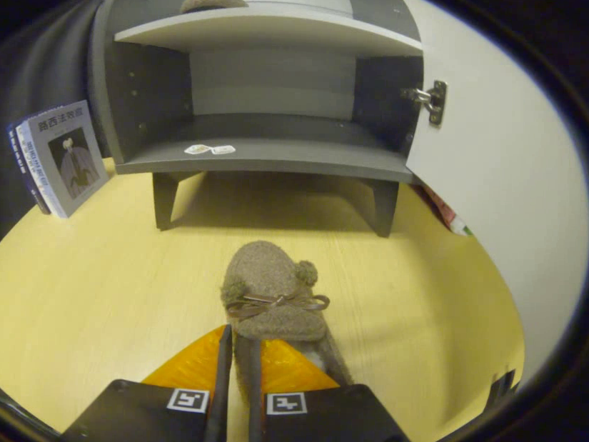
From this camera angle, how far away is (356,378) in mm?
160

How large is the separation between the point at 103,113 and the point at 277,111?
0.34 meters

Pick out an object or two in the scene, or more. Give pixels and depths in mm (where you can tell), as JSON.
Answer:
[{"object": "wooden table", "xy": [78, 295], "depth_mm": 174}, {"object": "slipper", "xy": [273, 295], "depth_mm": 159}, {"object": "cabinet door", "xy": [498, 188]}, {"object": "shoe cabinet", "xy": [263, 159], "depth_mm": 217}]

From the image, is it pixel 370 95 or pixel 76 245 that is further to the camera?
pixel 370 95

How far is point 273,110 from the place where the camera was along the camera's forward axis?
0.43m

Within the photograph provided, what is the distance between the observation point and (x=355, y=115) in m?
0.43

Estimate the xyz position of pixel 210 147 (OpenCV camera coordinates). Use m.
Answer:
(-0.090, -0.097, 0.240)

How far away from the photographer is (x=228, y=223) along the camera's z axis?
1.019ft

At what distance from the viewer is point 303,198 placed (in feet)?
1.25

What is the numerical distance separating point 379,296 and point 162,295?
0.24 m

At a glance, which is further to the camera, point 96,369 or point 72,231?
point 72,231

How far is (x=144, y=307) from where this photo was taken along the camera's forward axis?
0.19 m

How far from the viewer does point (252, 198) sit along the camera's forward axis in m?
0.37

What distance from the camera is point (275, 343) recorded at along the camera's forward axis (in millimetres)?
119

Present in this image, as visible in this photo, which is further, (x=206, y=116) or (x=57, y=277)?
(x=206, y=116)

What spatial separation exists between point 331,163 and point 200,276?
0.19 m

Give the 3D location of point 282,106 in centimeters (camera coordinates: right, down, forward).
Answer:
(-1.4, -27.1, 42.7)

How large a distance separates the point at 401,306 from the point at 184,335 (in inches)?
9.09
